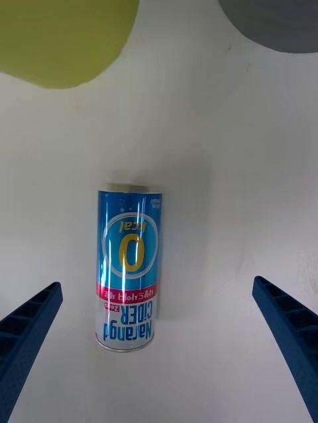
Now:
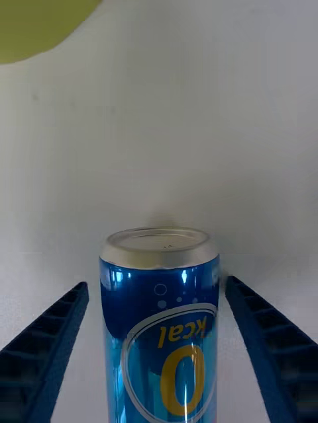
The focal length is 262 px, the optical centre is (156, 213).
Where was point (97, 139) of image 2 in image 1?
[108, 132]
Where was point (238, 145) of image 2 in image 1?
[184, 139]
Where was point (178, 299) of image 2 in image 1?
[130, 208]
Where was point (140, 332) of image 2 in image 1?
[111, 223]
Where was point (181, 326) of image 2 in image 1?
[131, 223]
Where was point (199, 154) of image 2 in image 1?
[162, 144]
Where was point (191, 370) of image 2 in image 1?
[135, 248]
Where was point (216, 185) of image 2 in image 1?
[171, 162]
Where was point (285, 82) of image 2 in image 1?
[212, 105]
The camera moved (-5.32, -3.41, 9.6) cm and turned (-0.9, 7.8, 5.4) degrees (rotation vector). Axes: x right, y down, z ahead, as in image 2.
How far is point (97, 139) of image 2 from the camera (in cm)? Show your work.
Same point in image 1: (108, 132)
Lens distortion: small
Corrected for the turn = (108, 132) rotated by (0.9, -7.8, -5.4) degrees = (62, 131)
Disparity in x = 62 - 97 = -35 px
Pixels from centre = 62 - 156 = -94 px
Depth = (focal length × move right - pixels from centre × move ahead) / disparity = (262 × (-5.32) - (-94) × 9.6) / (-35) = (-1393.84 - (-902.4)) / (-35) = -491.44 / (-35) = 14.0 cm
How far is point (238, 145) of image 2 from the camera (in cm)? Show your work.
Same point in image 1: (184, 139)
Lens distortion: small
Corrected for the turn = (184, 139) rotated by (0.9, -7.8, -5.4) degrees = (141, 134)
Disparity in x = 141 - 238 = -97 px
Pixels from centre = 141 - 156 = -15 px
Depth = (focal length × move right - pixels from centre × move ahead) / disparity = (262 × (-5.32) - (-15) × 9.6) / (-97) = (-1393.84 - (-144)) / (-97) = -1249.84 / (-97) = 12.9 cm
